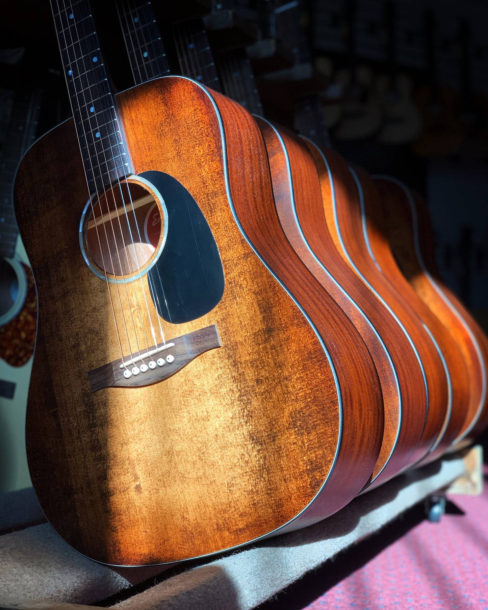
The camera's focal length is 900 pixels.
> Looking at the picture, what's the actual width of the black pickguard?
7.2 cm
> What's the guitar body top at (216, 402)'s width?
32.2 cm
> open gripper how much for the guitar soundhole at (125, 229)?
11.3 cm
> I'd like the real length of the guitar body top at (216, 402), please.
46.6 cm
> How long do you think the black pickguard is?
14.3 cm
